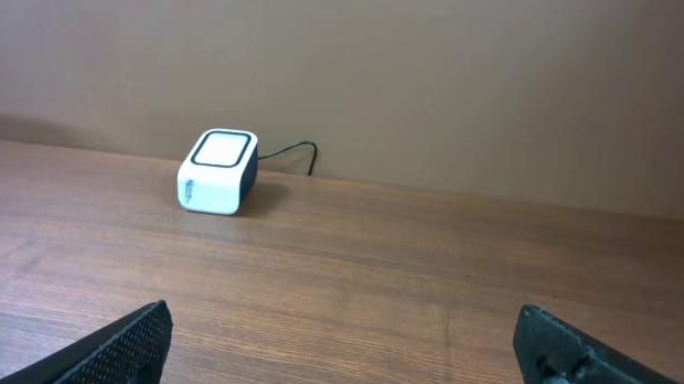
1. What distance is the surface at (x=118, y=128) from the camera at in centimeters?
Estimated at 67.0 cm.
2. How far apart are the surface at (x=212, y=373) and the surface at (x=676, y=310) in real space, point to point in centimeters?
Around 48.1 cm.
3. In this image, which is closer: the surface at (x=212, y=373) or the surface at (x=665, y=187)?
Closer: the surface at (x=212, y=373)
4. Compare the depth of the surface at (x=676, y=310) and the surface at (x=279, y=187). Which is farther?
The farther one is the surface at (x=279, y=187).
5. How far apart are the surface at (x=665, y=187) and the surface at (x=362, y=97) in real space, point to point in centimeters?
My estimate is 50.9 cm.
